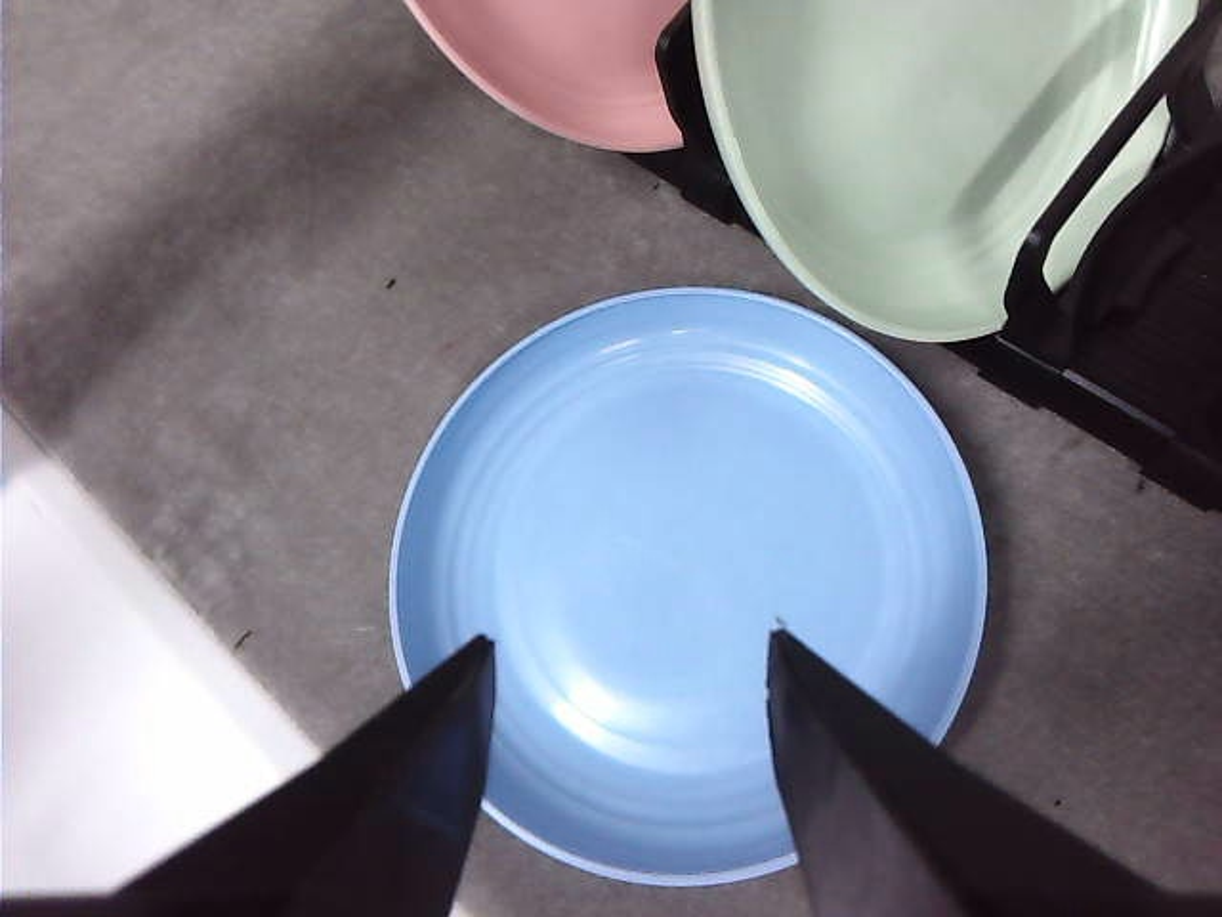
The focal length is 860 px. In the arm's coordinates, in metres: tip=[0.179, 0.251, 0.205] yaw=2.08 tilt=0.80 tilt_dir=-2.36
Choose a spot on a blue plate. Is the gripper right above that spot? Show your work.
Blue plate: at (688, 575)
Spot straight below the gripper: (770, 746)
Offset right in the picture ≈ -0.025 m
Offset up in the picture ≈ 0.056 m
Picture right, in the arm's axes = (cos(yaw), sin(yaw)) = (cos(2.08), sin(2.08)) = (-0.487, 0.873)
Picture up, in the arm's axes = (-sin(yaw), cos(yaw)) = (-0.873, -0.487)
Move = offset right × picture right + offset up × picture up = -0.025 × (-0.487, 0.873) + 0.056 × (-0.873, -0.487) = (-0.037, -0.049) m
Target = tip + move = (0.179, 0.251) + (-0.037, -0.049) = (0.142, 0.202) m
Length of the move = √((-0.037)² + (-0.049)²) = 0.061 m
Lined up (within 0.02 m)? 0.061 ≥ 0.02, so no
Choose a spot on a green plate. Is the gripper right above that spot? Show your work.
Green plate: at (917, 155)
Spot straight below the gripper: (770, 746)
Offset right in the picture ≈ 0.065 m
Offset up in the picture ≈ 0.184 m
Picture right, in the arm's axes = (cos(yaw), sin(yaw)) = (cos(2.08), sin(2.08)) = (-0.487, 0.873)
Picture up, in the arm's axes = (-sin(yaw), cos(yaw)) = (-0.873, -0.487)
Move = offset right × picture right + offset up × picture up = 0.065 × (-0.487, 0.873) + 0.184 × (-0.873, -0.487) = (-0.192, -0.033) m
Target = tip + move = (0.179, 0.251) + (-0.192, -0.033) = (-0.013, 0.218) m
Length of the move = √((-0.192)² + (-0.033)²) = 0.195 m
Lined up (within 0.02 m)? 0.195 ≥ 0.02, so no
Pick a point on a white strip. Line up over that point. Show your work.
White strip: at (105, 726)
Spot straight below the gripper: (770, 746)
Offset right in the picture ≈ -0.255 m
Offset up in the picture ≈ 0.009 m
Picture right, in the arm's axes = (cos(yaw), sin(yaw)) = (cos(2.08), sin(2.08)) = (-0.487, 0.873)
Picture up, in the arm's axes = (-sin(yaw), cos(yaw)) = (-0.873, -0.487)
Move = offset right × picture right + offset up × picture up = -0.255 × (-0.487, 0.873) + 0.009 × (-0.873, -0.487) = (0.116, -0.227) m
Target = tip + move = (0.179, 0.251) + (0.116, -0.227) = (0.295, 0.024) m
Length of the move = √(0.116² + (-0.227)²) = 0.255 m
Lined up already (within 0.02 m)? 0.255 ≥ 0.02, so no
